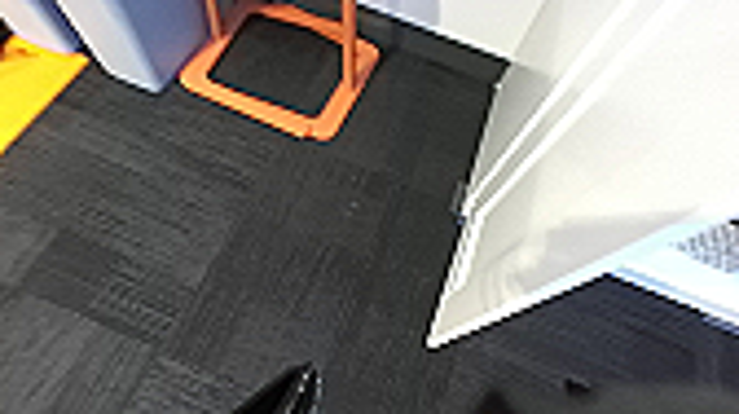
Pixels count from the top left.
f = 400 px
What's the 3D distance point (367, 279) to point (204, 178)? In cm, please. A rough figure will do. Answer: Around 49 centimetres, point to point.
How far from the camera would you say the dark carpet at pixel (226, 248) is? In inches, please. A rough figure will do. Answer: Depth: 37 inches.
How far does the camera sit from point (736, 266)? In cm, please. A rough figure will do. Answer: That's 91 centimetres.
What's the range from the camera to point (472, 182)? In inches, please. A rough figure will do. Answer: 42 inches from the camera.
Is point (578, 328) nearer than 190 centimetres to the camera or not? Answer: yes
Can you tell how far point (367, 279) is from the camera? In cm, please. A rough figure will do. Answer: Point (367, 279) sits about 95 centimetres away.
